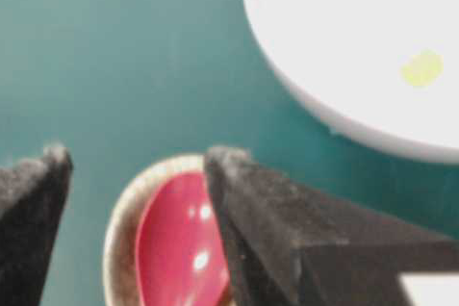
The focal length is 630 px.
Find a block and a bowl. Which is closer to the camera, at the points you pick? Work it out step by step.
Block: pixel (422, 66), depth ≈ 25.9 cm
Bowl: pixel (344, 8), depth ≈ 28.7 cm
Comparison: 25.9 < 28.7
Answer: block
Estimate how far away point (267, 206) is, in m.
0.111
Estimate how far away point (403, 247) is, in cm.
8.9
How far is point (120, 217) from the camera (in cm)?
23.5
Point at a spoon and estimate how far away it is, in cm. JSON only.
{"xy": [180, 257], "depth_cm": 22.9}
